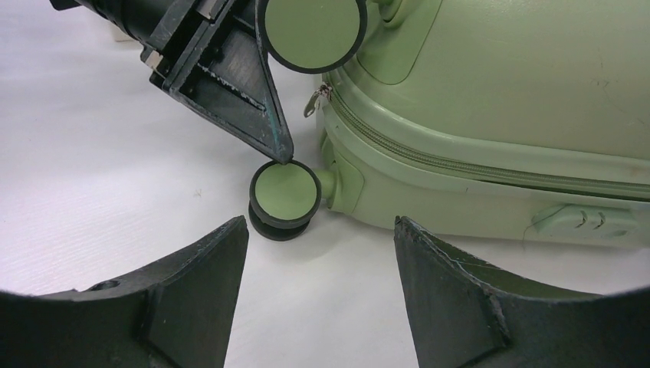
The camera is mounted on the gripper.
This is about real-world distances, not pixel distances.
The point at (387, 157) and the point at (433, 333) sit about 13.0 cm from each other.
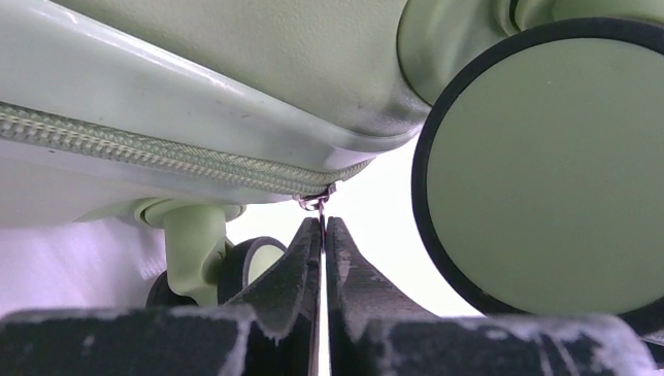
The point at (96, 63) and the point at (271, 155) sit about 4.7 cm from each other.
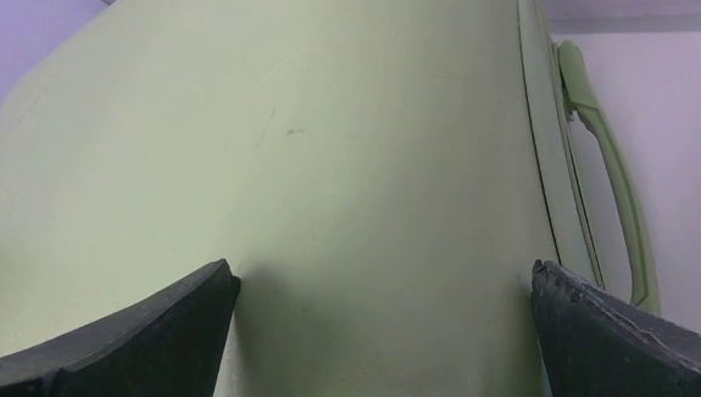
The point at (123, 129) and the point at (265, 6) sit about 9.1 cm from each other.
